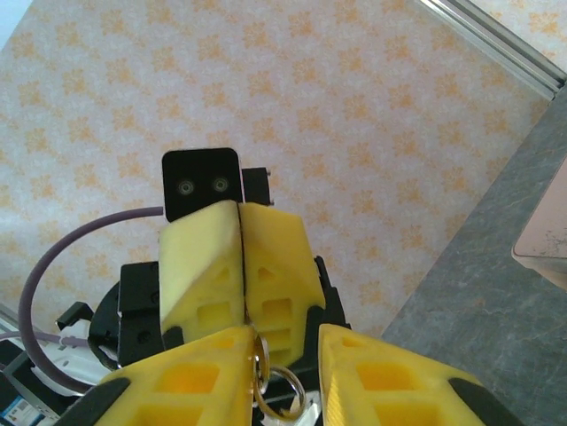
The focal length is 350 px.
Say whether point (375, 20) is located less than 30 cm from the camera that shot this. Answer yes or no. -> no
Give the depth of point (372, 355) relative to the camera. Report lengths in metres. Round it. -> 0.07 m
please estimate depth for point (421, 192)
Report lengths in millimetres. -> 698 mm
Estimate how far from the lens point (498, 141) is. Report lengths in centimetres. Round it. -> 69 cm
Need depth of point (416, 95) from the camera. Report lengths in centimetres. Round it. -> 69 cm
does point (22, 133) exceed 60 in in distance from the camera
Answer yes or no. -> no
